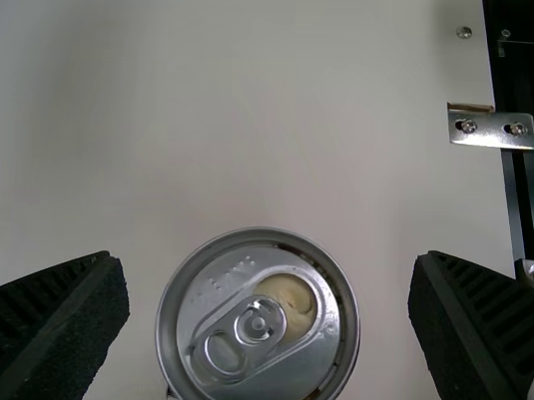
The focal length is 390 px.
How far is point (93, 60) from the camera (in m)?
0.33
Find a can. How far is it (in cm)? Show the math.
Pixel: (259, 321)
Edges: (167, 285), (349, 376)
Size in pixels = √((349 - 167)² + (376 - 285)²) = 203 px
Actual size ≈ 13.2 cm
Distance = focal length × actual size / size in pixels = 390 × 13.2 / 203 = 25.4 cm
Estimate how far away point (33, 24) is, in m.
0.34
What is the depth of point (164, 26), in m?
0.34
